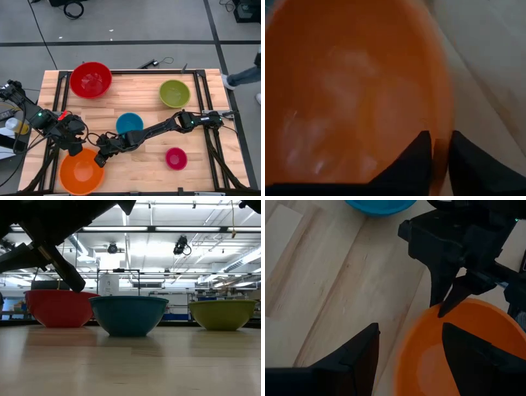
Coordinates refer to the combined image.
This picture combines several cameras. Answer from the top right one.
I need to know: is the point at (499, 86) nearer the camera than the point at (521, 189) is?
No

Say how far the point at (499, 86) is from the orange bowl @ (340, 112). Give it in centimeters.
Approx. 13.2 centimeters

Any idea how far the point at (500, 32) is from the point at (296, 167)? Give it in centimeters.
Approx. 20.1 centimeters

